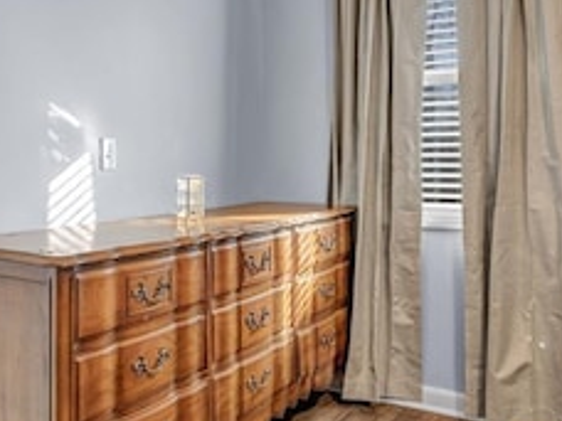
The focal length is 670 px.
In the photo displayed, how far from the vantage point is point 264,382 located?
8.36 ft

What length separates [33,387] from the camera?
1.66 m

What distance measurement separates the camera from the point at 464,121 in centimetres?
288

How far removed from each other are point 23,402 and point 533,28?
7.49ft

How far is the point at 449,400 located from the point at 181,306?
155cm

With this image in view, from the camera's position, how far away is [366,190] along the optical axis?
10.2 ft

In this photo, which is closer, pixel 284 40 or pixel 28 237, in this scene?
pixel 28 237

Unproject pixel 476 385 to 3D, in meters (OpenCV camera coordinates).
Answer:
(0.77, 0.69, 2.94)

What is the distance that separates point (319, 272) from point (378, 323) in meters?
0.41

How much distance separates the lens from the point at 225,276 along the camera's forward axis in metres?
2.25

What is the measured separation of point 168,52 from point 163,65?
0.07 m

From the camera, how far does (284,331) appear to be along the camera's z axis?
8.72ft

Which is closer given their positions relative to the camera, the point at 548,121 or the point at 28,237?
the point at 28,237

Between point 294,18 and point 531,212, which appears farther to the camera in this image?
point 294,18

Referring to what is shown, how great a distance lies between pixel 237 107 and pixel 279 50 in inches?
14.3

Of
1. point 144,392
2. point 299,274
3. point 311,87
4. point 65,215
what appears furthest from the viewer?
point 311,87

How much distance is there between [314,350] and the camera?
2.93 m

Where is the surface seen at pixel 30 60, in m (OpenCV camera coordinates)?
(-0.84, -0.50, 2.12)

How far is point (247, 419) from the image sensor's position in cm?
245

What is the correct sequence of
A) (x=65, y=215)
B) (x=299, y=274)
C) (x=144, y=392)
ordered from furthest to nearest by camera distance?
(x=299, y=274)
(x=65, y=215)
(x=144, y=392)

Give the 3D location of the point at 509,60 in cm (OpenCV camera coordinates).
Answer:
(89, -61, 276)

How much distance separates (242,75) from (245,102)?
139 mm

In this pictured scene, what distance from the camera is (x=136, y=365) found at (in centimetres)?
185
